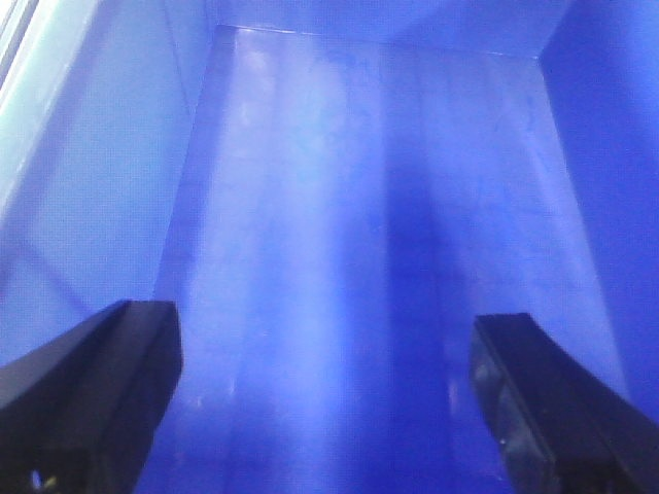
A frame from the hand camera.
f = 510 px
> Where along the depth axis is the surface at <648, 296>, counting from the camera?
Approximately 31.3 cm.
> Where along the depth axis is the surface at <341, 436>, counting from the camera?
Approximately 29.3 cm.
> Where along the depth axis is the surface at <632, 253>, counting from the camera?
Approximately 33.0 cm.
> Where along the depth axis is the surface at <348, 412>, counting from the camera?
Approximately 30.1 cm.
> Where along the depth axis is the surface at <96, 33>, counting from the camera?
Approximately 22.2 cm.
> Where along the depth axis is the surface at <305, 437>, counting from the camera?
Approximately 29.1 cm.
